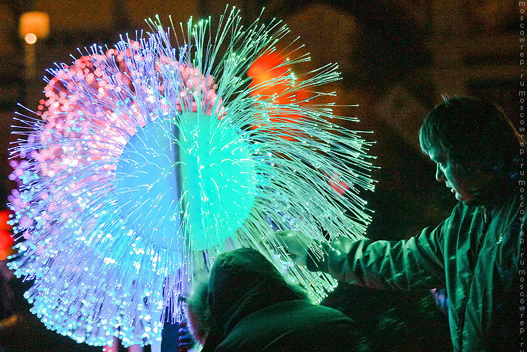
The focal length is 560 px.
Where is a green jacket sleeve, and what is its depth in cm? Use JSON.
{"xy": [384, 262], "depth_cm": 132.8}
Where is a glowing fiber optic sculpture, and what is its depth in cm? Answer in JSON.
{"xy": [174, 174], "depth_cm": 115.3}
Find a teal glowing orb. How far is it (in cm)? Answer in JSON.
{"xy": [186, 182], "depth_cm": 115.8}
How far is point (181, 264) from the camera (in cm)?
121.9
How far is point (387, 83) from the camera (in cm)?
146.2
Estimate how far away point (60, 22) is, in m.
1.562
